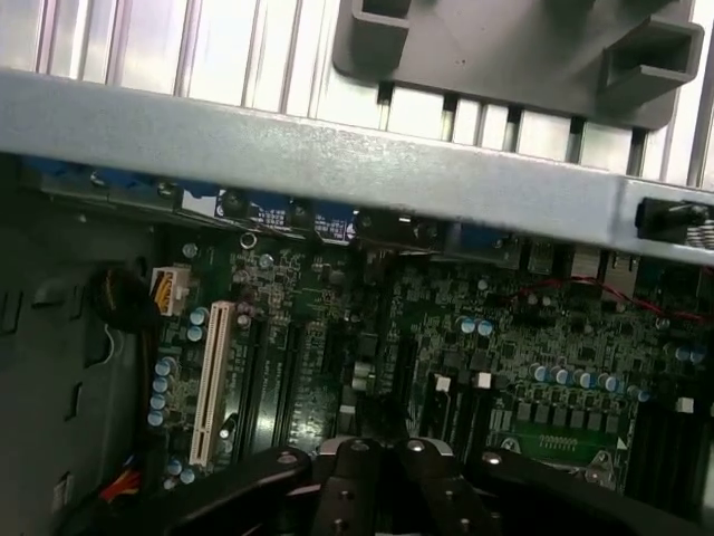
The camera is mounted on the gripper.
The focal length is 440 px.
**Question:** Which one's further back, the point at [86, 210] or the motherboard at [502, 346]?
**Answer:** That would be the motherboard at [502, 346].

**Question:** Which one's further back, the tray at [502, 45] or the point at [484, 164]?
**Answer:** That would be the tray at [502, 45].

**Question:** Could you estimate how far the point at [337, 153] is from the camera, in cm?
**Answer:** I'd estimate 9.2 centimetres.

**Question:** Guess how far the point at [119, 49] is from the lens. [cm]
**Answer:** Close to 25.1 centimetres.

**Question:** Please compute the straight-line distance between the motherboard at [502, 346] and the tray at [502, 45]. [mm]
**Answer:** Roughly 177 millimetres.

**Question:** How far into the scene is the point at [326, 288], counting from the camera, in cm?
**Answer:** The camera is 24.3 centimetres from the point at [326, 288].

